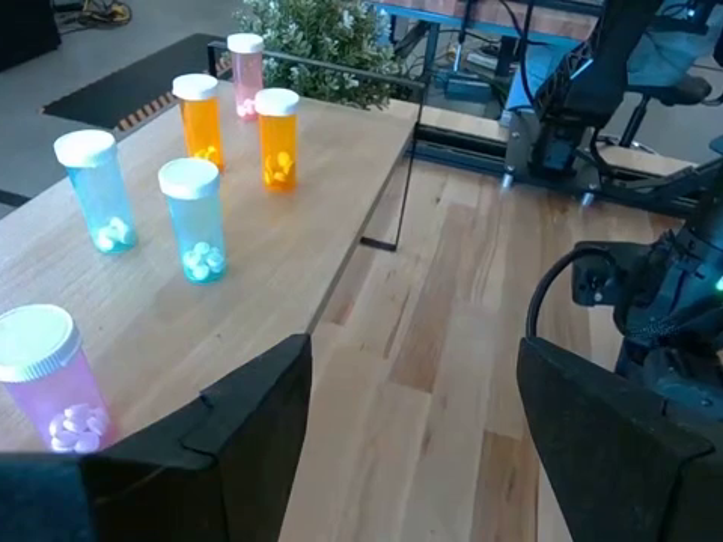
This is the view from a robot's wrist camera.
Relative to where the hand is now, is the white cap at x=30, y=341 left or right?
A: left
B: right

A

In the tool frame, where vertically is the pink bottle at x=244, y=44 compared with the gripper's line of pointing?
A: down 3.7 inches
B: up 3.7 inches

B

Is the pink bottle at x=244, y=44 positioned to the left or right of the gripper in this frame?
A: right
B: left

B

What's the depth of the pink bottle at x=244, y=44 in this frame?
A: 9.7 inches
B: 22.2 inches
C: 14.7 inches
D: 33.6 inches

C

